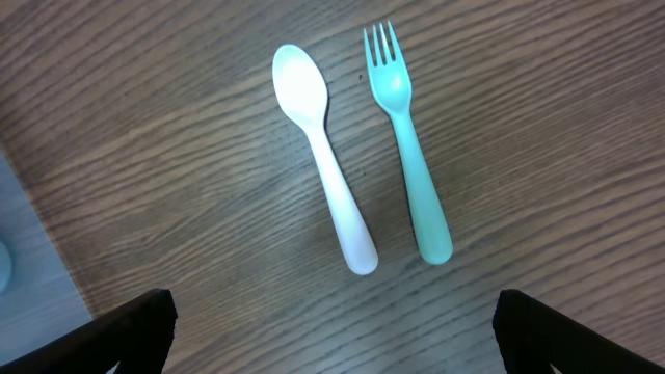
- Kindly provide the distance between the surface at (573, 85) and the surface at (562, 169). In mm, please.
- 54 millimeters
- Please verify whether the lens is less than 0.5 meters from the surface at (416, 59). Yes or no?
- Yes
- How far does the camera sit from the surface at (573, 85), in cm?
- 21.4 centimeters
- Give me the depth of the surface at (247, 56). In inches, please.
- 9.0 inches
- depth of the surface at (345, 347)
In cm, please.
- 24.3 centimeters
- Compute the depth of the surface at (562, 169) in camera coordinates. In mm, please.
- 220 millimeters
